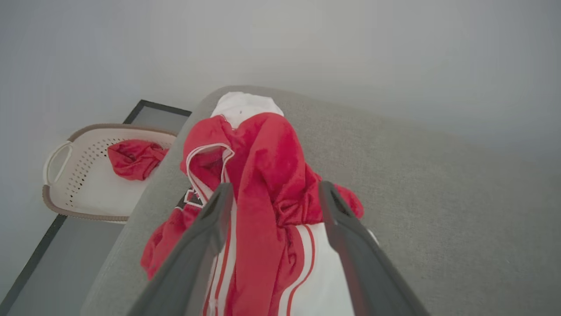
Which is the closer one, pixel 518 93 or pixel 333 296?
pixel 333 296

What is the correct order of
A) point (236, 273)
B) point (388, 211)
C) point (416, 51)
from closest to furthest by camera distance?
1. point (236, 273)
2. point (388, 211)
3. point (416, 51)

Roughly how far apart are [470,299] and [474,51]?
0.399 meters

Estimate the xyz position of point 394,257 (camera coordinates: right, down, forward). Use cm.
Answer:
(13.0, 12.0, 23.9)

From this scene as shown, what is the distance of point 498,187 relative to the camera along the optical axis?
302 millimetres

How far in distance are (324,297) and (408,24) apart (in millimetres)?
433

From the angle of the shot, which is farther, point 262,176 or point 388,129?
point 388,129

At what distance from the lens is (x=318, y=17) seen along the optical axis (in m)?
0.389

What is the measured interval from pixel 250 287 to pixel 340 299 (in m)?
0.093

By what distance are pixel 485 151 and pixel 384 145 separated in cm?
18.4

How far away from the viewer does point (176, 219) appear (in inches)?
8.52

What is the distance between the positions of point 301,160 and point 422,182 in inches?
7.20

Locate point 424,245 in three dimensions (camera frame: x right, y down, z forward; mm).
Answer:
(171, 112, 248)

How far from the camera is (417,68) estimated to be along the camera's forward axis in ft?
1.389

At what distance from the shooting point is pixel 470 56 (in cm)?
37.7

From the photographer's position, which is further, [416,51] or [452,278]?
[416,51]

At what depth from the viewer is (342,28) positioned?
396 millimetres

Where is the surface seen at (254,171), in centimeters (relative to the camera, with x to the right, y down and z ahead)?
(-2.5, 2.0, 21.1)

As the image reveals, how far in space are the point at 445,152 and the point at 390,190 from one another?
0.433 feet

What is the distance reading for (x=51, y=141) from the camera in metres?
0.469

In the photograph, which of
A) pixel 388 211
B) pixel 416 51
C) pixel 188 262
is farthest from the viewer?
pixel 416 51

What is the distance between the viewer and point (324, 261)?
0.656 feet

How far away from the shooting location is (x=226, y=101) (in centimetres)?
32.4
